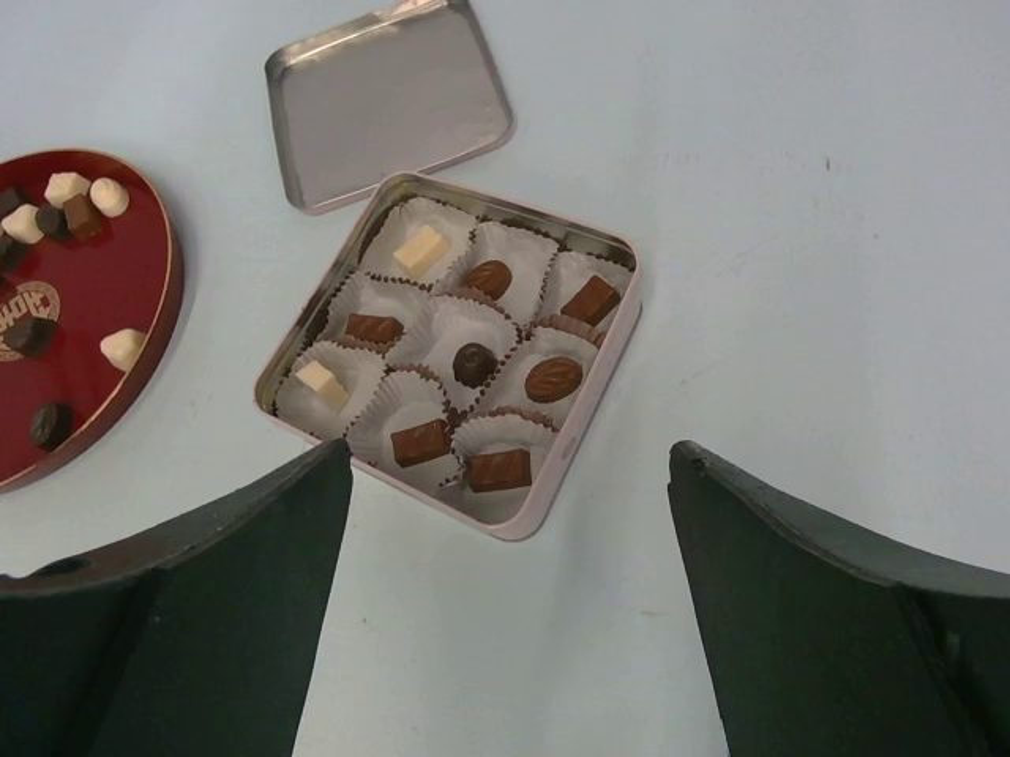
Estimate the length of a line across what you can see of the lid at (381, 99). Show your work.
True size ≈ 18.7 cm
Endpoints: (277, 138), (491, 59)
Size in pixels = √((491 - 277)² + (138 - 59)²) = 228 px
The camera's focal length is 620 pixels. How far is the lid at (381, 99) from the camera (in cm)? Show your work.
Depth = focal length · true size / size in pixels = 620 · 18.7 / 228 = 50.9 cm
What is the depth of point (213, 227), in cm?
48.5
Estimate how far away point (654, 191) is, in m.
0.421
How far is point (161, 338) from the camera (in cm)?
44.0
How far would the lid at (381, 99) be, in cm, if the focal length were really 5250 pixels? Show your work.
Depth = focal length · true size / size in pixels = 5250 · 18.7 / 228 = 430.6 cm
